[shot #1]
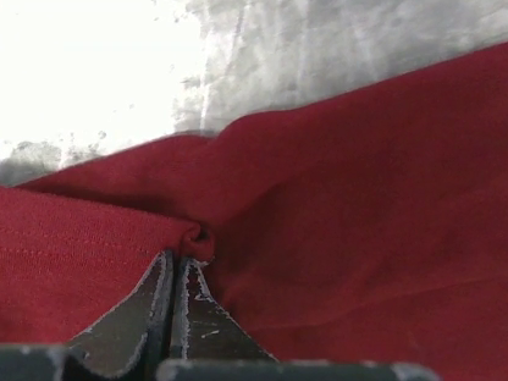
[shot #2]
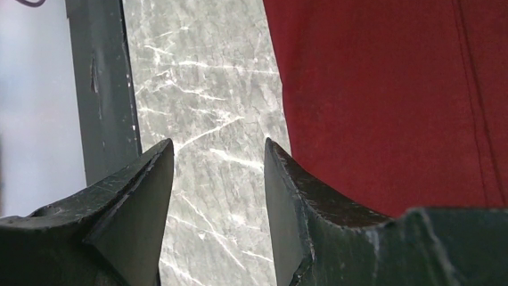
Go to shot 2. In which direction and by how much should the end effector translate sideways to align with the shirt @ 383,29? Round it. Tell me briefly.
Maybe 11 cm to the right.
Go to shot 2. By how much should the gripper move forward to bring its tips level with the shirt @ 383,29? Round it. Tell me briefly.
11 cm from the fingertips.
